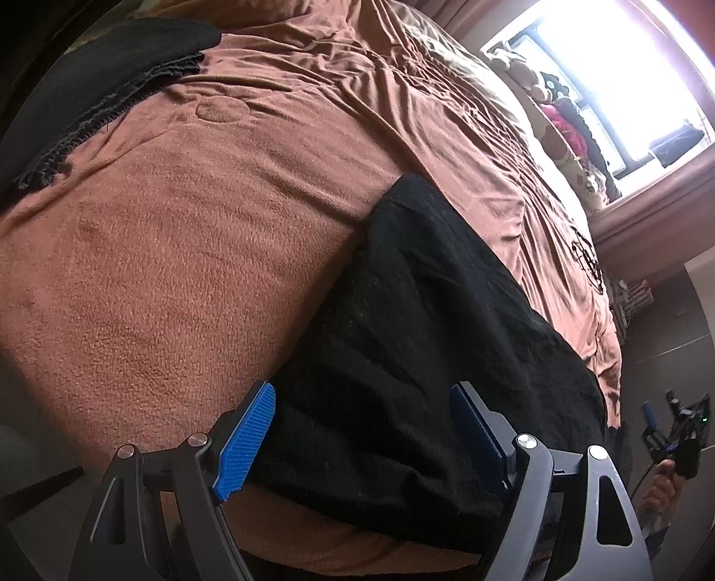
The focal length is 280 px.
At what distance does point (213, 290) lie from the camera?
5.97 inches

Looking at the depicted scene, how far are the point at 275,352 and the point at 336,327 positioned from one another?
44mm

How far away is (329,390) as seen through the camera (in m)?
0.135

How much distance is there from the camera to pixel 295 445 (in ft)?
0.405

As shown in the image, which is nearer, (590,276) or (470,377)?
(470,377)

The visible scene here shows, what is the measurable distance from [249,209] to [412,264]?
4.97 inches

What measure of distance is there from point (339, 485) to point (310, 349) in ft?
0.245

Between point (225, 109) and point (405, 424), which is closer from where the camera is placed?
point (405, 424)

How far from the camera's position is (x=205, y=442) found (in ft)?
0.222

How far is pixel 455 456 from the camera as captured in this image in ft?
0.479

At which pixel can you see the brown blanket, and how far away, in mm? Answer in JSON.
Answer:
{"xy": [179, 224], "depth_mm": 151}

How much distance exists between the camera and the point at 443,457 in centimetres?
14.1

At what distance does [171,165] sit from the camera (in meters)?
0.157

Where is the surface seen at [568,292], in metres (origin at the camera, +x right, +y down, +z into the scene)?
(0.450, -0.031, 0.469)

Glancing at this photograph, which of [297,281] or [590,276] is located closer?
[297,281]

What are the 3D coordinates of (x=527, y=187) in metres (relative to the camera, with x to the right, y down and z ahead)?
(0.386, -0.275, 0.508)

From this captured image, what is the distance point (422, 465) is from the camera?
0.137m

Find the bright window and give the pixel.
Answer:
[626,67]

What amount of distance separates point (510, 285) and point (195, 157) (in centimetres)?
32.0
